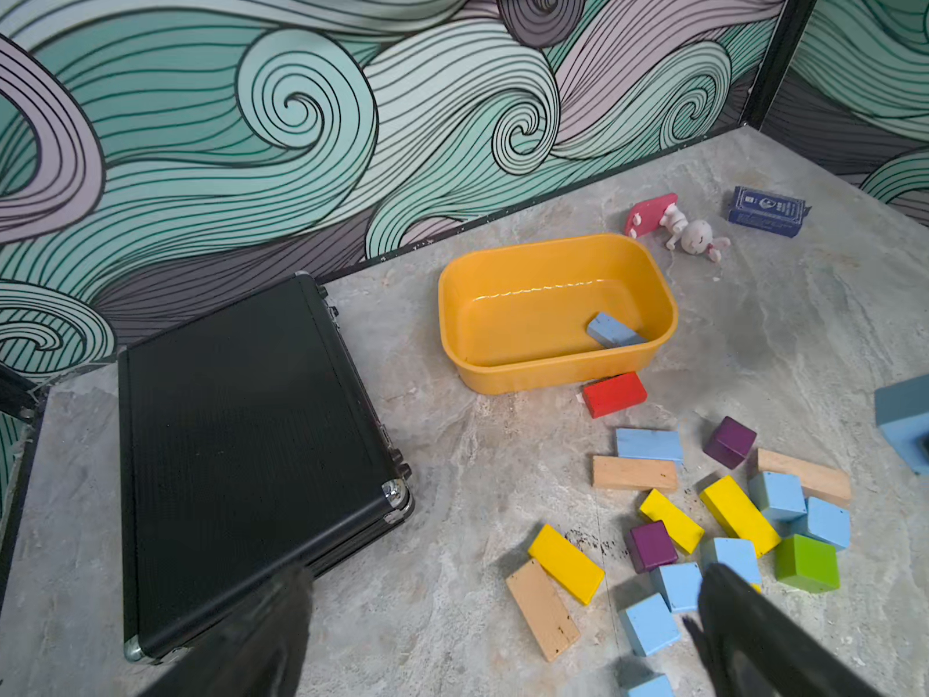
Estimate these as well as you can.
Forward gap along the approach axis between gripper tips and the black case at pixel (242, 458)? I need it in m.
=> 0.200 m
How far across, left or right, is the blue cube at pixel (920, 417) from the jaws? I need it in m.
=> right 0.181 m
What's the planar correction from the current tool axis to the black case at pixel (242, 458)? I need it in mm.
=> left 224 mm, down 138 mm
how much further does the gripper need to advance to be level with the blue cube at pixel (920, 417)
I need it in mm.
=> 77 mm
